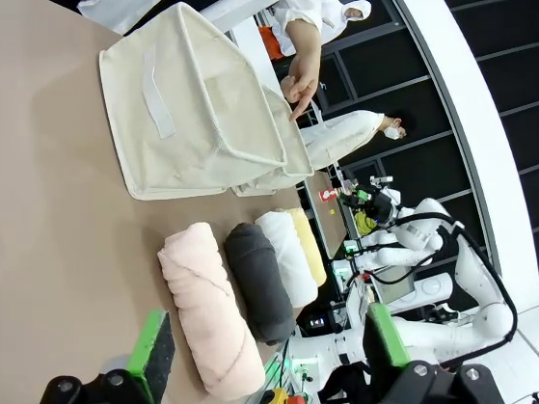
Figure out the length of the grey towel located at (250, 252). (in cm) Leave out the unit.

20.5

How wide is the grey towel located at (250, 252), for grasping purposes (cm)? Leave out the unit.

6.7

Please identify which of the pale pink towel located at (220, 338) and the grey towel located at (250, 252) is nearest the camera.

pale pink towel

